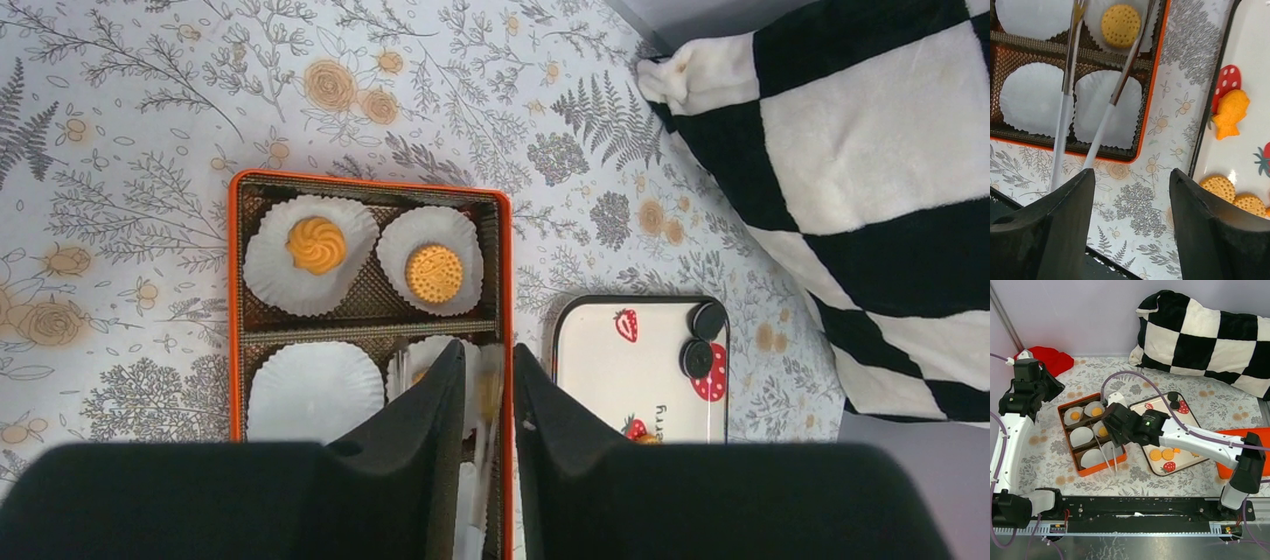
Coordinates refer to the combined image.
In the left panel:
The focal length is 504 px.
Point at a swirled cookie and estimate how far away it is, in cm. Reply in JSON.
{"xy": [316, 244], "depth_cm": 36.2}
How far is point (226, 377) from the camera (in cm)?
35.2
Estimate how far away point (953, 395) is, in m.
0.628
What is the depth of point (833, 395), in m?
0.764
